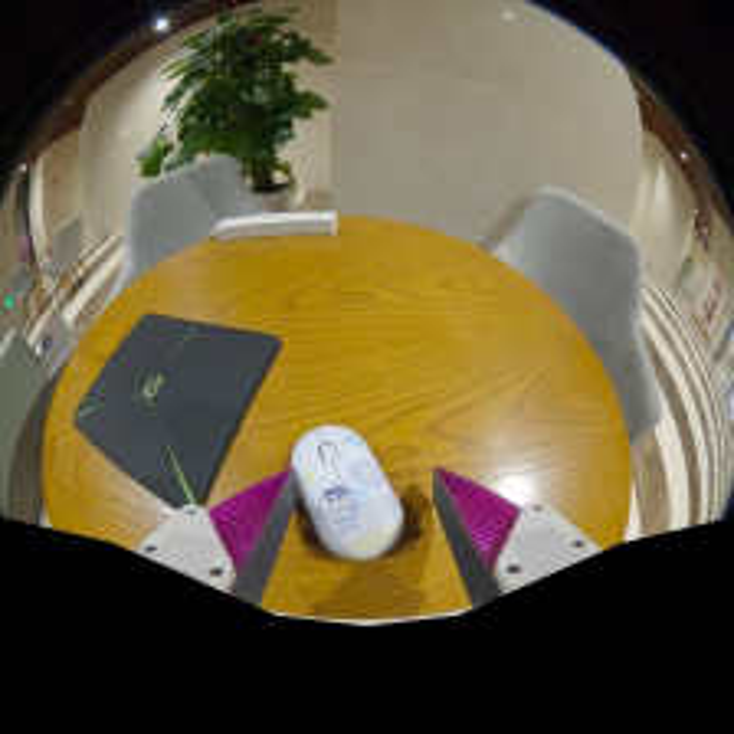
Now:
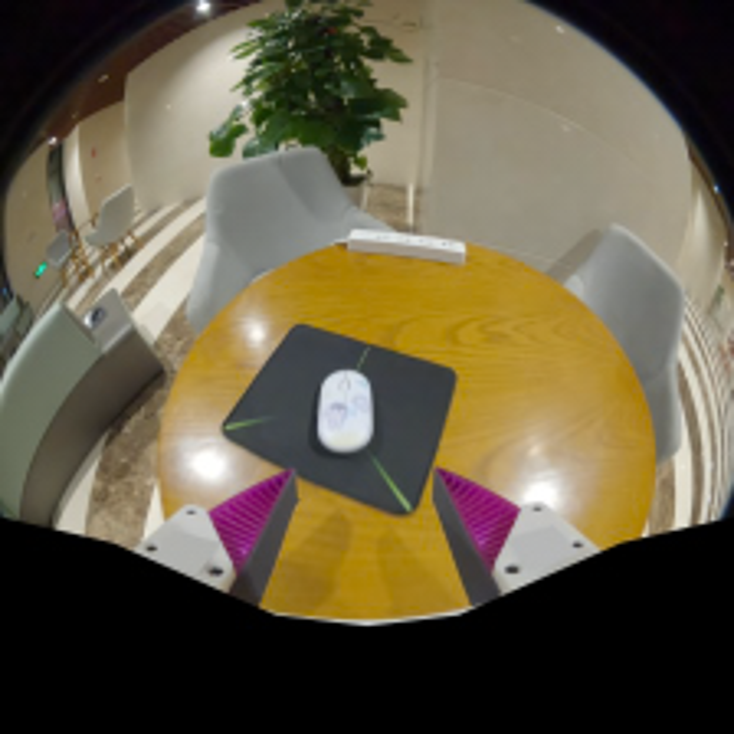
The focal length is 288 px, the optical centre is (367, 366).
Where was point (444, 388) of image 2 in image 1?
[263, 356]
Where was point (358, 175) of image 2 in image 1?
[282, 182]
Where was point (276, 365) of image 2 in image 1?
[120, 355]
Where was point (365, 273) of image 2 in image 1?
[223, 257]
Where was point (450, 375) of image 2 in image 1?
[273, 342]
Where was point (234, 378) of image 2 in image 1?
[92, 372]
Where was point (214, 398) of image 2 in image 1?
[77, 391]
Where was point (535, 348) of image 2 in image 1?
[407, 304]
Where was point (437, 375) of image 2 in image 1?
[256, 343]
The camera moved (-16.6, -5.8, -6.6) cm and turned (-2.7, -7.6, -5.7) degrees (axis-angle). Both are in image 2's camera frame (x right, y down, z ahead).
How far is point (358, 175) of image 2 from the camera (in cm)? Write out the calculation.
Same point in image 1: (282, 182)
Lens distortion: too large to triangulate
Estimated depth ≈ 166.8 cm
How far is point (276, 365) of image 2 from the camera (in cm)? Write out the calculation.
Same point in image 1: (120, 355)
Lens distortion: too large to triangulate
Estimated depth ≈ 37.8 cm
